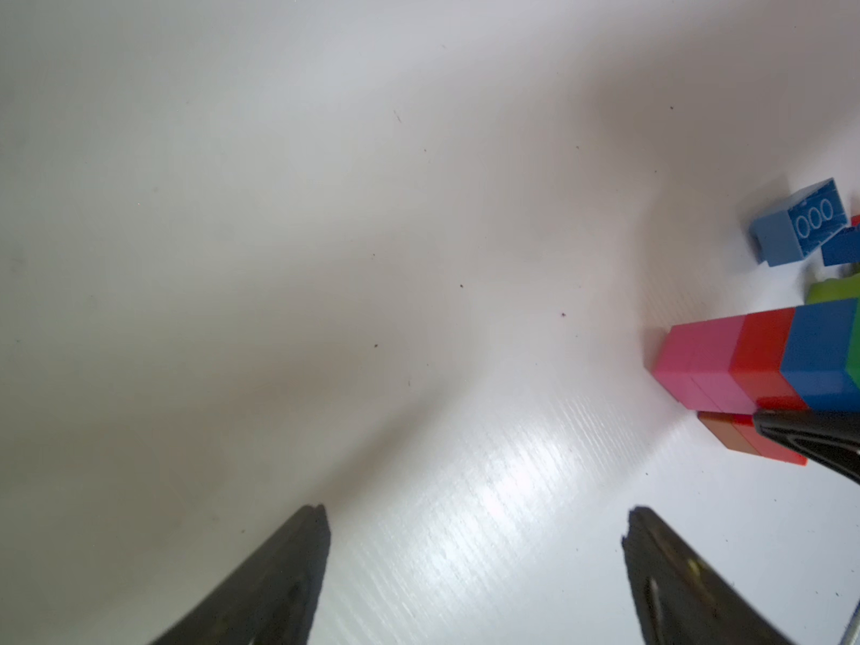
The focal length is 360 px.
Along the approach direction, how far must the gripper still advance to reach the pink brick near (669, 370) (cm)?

9.3 centimetres

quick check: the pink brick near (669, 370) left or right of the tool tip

Right

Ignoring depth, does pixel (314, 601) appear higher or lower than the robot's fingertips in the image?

Lower

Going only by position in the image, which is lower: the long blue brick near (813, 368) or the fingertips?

The fingertips

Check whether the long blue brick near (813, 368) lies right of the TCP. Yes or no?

Yes

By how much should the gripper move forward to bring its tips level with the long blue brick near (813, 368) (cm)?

5.0 centimetres

